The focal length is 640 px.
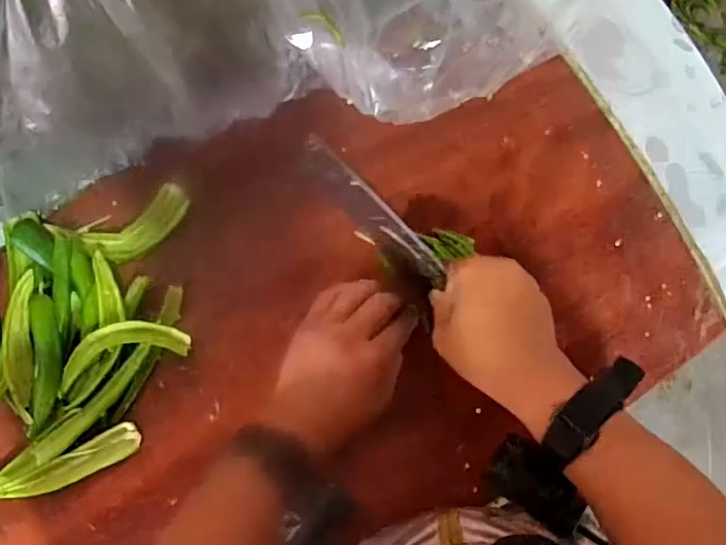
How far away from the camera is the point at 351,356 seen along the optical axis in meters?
0.43

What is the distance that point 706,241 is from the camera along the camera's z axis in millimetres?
545

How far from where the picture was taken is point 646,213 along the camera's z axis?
0.53m

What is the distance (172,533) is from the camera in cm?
33.9

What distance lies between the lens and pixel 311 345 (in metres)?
0.44

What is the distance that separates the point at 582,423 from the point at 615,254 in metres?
0.21

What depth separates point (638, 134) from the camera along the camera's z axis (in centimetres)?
55.6

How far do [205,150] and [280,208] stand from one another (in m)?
0.08

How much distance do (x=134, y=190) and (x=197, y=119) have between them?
0.09 metres

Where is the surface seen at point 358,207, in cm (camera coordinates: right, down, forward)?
(-0.3, -5.1, 49.7)

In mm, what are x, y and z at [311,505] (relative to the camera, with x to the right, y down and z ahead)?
(-34, 160, 415)

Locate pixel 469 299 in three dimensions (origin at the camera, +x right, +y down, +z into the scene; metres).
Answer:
(0.065, 0.015, 0.387)

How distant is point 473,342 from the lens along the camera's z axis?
372 mm

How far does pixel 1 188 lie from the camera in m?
0.40

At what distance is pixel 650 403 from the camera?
3.893 ft

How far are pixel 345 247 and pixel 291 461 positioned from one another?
0.558ft
